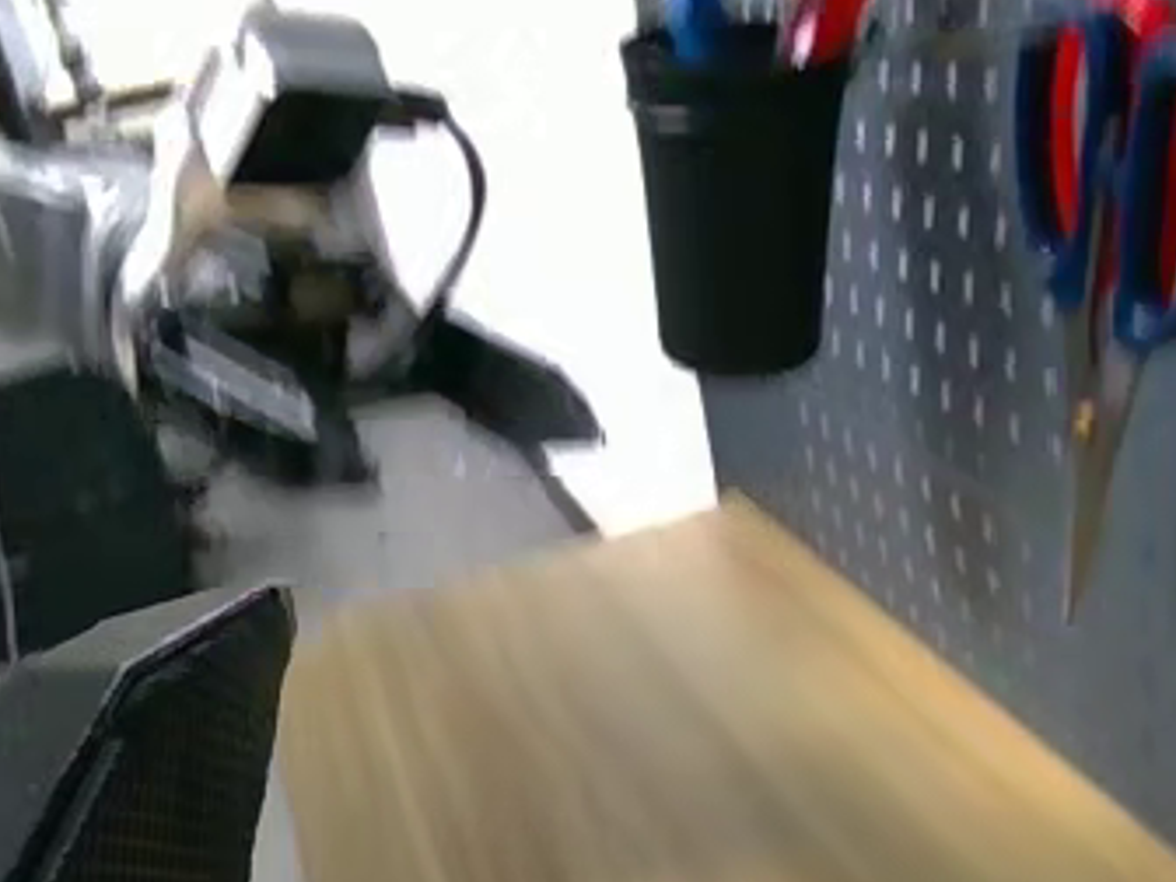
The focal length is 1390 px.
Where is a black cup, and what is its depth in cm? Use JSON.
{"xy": [733, 243], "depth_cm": 46.6}
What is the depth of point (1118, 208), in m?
0.334
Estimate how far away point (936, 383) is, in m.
0.542
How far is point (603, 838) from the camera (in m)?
0.532
